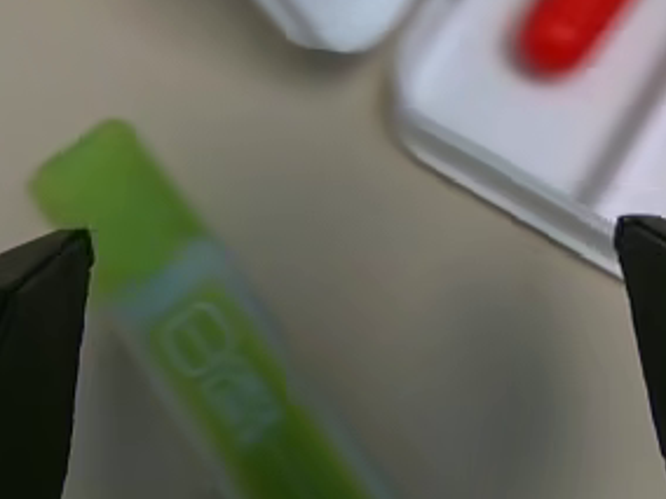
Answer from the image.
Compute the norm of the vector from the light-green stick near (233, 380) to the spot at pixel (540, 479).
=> 0.058 metres
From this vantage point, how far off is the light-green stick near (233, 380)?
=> 0.169 metres
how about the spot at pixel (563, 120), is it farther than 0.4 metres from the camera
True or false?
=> false
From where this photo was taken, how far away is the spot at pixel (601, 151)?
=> 0.182 metres
